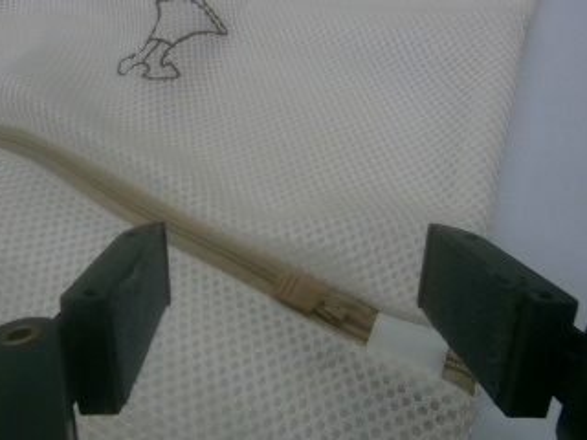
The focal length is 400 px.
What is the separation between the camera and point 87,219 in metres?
0.19

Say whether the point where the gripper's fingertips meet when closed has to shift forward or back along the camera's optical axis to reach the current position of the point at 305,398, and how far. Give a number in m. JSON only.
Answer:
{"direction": "forward", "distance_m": 0.031}

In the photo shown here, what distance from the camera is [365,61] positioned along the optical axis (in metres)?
0.25

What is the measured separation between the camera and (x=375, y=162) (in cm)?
21.1

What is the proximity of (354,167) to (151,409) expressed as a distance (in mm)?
144

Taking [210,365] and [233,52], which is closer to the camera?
[210,365]

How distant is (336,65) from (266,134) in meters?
0.07

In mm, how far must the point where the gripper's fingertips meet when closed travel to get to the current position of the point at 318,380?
65

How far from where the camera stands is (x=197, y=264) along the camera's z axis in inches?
6.99

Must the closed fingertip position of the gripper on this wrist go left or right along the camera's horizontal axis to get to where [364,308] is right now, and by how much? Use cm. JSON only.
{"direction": "right", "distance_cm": 3.0}

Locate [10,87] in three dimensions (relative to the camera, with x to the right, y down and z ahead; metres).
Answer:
(-0.177, -0.083, 0.232)

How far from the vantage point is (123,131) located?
0.22 meters

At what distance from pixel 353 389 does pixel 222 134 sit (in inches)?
5.80

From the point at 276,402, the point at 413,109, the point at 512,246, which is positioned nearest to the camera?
the point at 276,402

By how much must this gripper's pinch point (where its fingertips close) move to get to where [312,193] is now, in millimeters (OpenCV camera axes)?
(10, -20, 88)

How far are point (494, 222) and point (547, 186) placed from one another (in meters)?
0.04

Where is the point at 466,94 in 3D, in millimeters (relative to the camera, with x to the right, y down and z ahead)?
(96, -70, 231)

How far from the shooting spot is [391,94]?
0.24 metres

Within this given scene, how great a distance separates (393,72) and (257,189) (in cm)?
11.6

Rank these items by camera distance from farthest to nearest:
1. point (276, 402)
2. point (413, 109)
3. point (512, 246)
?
point (413, 109)
point (512, 246)
point (276, 402)

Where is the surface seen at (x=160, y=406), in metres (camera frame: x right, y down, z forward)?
(-0.047, 0.066, 0.138)

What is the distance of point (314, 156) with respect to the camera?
21.5 centimetres

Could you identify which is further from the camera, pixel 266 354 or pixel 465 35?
pixel 465 35

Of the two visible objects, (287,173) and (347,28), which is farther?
(347,28)

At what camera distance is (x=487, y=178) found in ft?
0.65

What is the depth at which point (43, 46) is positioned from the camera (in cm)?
26.1

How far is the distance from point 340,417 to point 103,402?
0.312 ft
